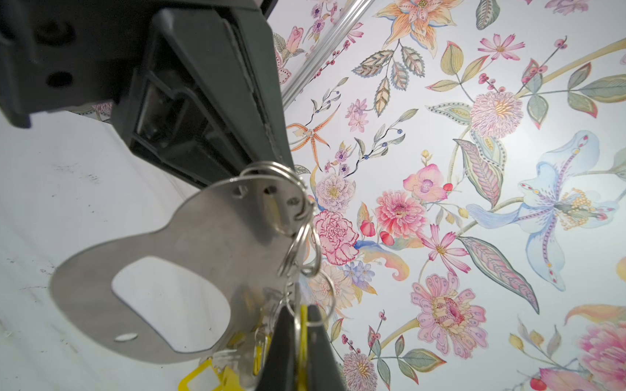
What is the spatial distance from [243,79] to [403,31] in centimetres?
75.6

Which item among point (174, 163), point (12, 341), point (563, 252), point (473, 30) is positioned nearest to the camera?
point (174, 163)

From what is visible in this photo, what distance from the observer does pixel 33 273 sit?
0.310 m

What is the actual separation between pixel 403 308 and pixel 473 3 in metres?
0.701

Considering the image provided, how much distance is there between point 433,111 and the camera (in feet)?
2.012

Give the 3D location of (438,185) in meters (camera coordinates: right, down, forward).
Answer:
(0.290, -0.024, 0.596)

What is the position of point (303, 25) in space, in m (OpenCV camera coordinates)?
(-0.029, -0.470, 0.693)

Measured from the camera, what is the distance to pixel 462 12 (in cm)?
59.9

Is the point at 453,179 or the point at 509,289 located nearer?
the point at 509,289

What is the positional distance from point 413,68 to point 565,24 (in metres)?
0.280

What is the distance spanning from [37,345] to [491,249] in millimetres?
737

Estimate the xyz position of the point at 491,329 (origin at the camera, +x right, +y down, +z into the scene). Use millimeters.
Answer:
(349, 244, 527)

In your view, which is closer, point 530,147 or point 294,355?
point 294,355

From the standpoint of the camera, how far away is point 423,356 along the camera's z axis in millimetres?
585

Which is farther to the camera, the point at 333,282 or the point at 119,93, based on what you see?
the point at 333,282

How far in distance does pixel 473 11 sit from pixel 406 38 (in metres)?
0.149

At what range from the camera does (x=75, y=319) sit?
0.087m

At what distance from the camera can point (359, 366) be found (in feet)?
2.121

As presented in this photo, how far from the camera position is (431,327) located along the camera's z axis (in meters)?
0.581

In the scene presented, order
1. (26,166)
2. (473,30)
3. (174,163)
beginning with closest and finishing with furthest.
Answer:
(174,163) → (26,166) → (473,30)

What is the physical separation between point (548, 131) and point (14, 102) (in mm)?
707

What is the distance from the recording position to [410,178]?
629mm

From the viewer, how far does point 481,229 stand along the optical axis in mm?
547
